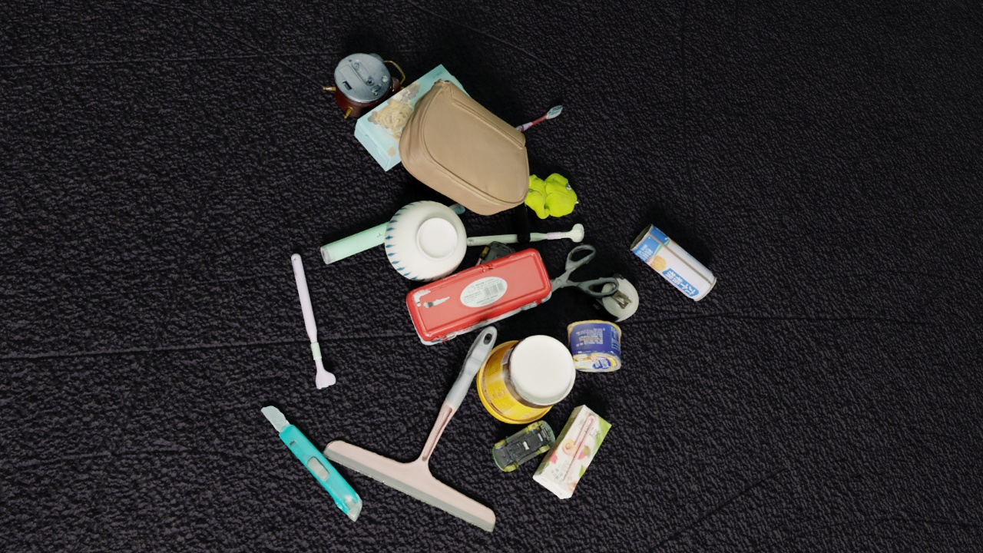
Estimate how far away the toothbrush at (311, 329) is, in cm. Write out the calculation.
Edge pixels: (293, 254), (327, 387)
Real size across the line of sight ≈ 18.6 cm
Size in the image = √((327 - 293)² + (387 - 254)²) = 137 px
Focal length ≈ 700 px
Depth = focal length · real size / size in the image = 700 · 18.6 / 137 = 95.0 cm
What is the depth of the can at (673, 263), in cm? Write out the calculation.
Edge pixels: (638, 234), (709, 292)
Real size across the line of sight ≈ 14.4 cm
Size in the image = √((709 - 638)² + (292 - 234)²) = 92 px
Depth = focal length · real size / size in the image = 700 · 14.4 / 92 = 109.6 cm
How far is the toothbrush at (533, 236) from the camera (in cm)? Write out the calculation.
Edge pixels: (467, 245), (584, 231)
Real size across the line of sight ≈ 18.0 cm
Size in the image = √((584 - 467)² + (245 - 231)²) = 118 px
Depth = focal length · real size / size in the image = 700 · 18.0 / 118 = 106.8 cm
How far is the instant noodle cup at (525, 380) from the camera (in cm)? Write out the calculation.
Edge pixels: (475, 380), (575, 380)
Real size across the line of sight ≈ 13.5 cm
Size in the image = 575 - 475 = 100 px
Depth = focal length · real size / size in the image = 700 · 13.5 / 100 = 94.5 cm
